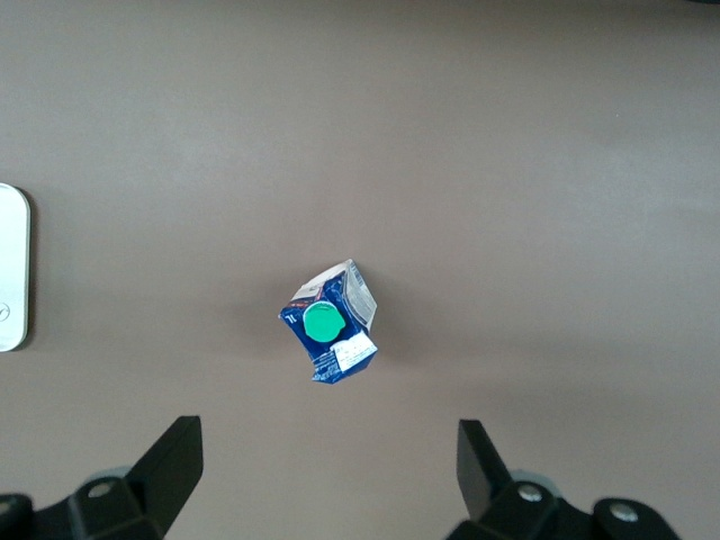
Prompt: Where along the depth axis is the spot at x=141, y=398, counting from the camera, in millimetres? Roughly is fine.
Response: 588 mm

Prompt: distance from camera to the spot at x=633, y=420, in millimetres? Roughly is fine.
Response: 573 mm

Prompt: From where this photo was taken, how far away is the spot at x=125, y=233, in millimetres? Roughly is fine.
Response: 562 mm

